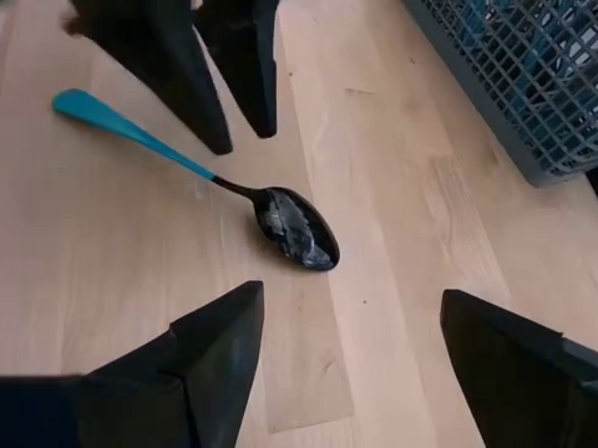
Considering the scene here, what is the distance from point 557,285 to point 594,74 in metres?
0.162

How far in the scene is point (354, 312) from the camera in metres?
0.243

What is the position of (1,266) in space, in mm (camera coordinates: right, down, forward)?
(-143, 21, 200)

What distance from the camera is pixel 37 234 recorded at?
212 mm

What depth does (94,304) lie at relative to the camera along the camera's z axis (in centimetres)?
20.4

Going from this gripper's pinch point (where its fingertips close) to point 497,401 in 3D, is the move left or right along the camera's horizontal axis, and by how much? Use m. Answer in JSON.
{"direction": "right", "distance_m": 0.023}

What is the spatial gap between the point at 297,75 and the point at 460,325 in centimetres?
28.1

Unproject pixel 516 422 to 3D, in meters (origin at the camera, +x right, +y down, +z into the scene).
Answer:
(0.040, 0.036, 0.071)

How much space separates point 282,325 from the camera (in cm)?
22.6

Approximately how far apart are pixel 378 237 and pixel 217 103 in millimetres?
149

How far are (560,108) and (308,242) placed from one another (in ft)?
0.787

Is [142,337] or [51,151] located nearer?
[142,337]

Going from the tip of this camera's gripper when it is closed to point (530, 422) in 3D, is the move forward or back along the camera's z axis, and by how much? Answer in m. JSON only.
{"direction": "back", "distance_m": 0.041}

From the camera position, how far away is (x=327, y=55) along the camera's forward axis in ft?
1.159

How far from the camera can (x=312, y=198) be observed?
27.5 centimetres

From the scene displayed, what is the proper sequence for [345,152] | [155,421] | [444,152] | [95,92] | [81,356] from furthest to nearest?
[444,152]
[345,152]
[95,92]
[81,356]
[155,421]

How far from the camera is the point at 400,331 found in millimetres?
245

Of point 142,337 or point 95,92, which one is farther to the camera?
point 95,92

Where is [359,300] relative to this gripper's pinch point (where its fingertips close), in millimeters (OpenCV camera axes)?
(21, 28, 139)

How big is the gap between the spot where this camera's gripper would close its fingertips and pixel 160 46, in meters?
0.117

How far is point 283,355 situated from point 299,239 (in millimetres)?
67

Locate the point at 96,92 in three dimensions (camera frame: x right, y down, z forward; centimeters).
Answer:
(-12.9, -8.4, 26.4)

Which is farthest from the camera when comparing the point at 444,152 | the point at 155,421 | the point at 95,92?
the point at 444,152

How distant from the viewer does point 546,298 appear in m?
0.293

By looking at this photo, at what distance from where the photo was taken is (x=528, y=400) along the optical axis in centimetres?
6.7

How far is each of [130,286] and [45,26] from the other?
0.196 m

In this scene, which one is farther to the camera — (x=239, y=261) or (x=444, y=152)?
(x=444, y=152)
